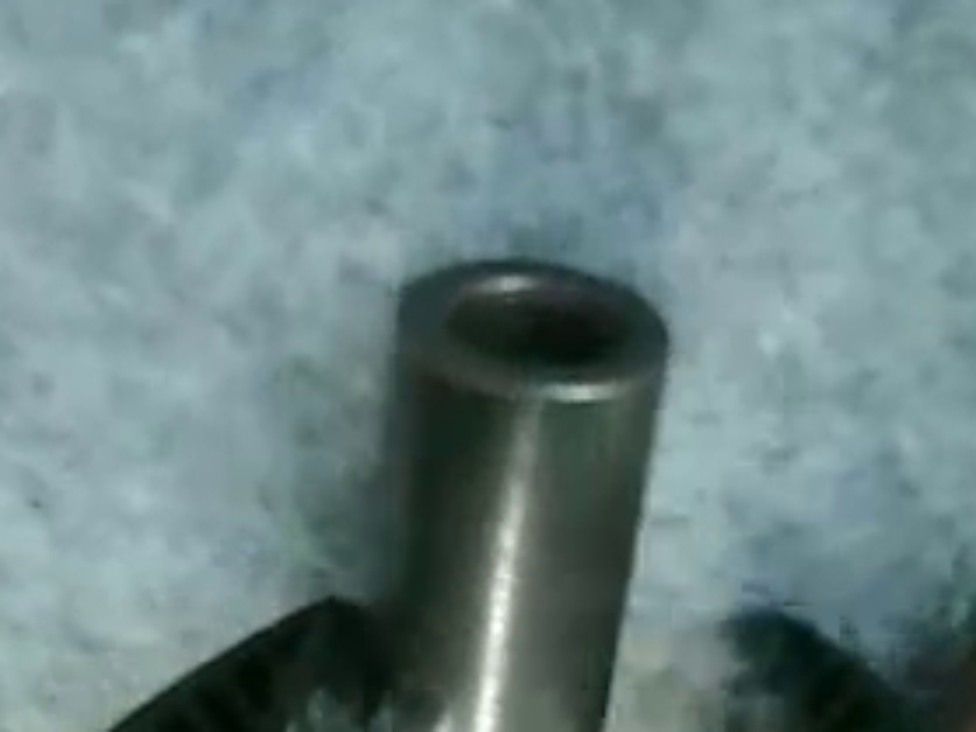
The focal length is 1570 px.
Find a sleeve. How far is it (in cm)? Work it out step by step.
Position in the image: (522, 534)
Endpoints: (387, 520), (633, 551)
Size in the image = √((633 − 387)² + (551 − 520)²) = 248 px
True size ≈ 1.6 cm
Depth = focal length × true size ÷ size in the image = 1570 × 1.6 ÷ 248 = 10.1 cm
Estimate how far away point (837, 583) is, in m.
0.117
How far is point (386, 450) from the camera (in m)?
0.106
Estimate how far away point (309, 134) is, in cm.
10.3
